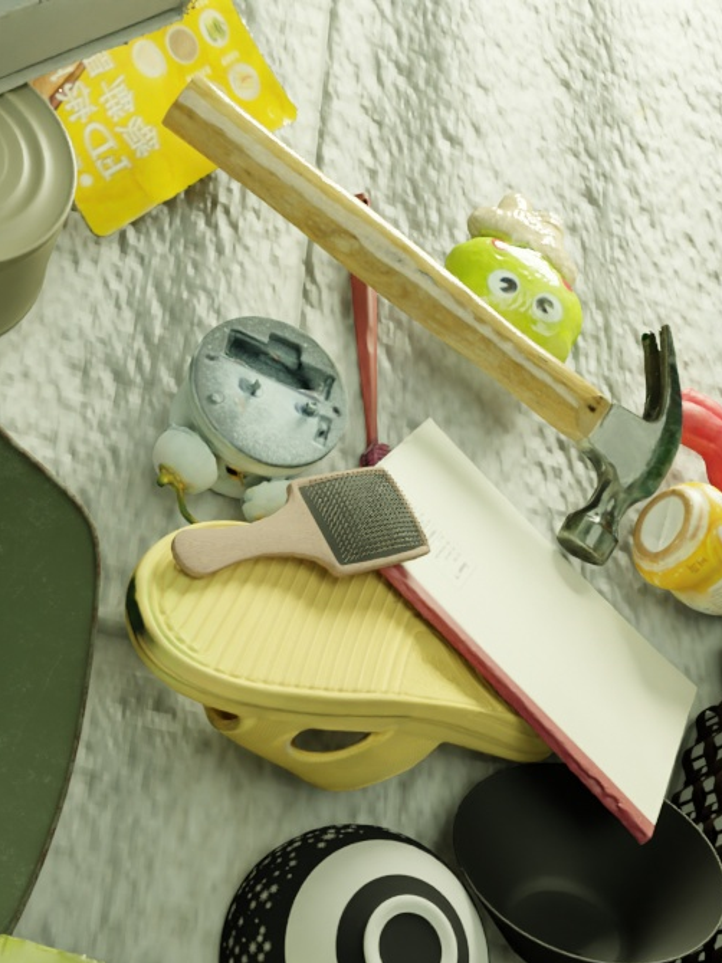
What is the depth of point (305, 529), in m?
0.56
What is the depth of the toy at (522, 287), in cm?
77.4
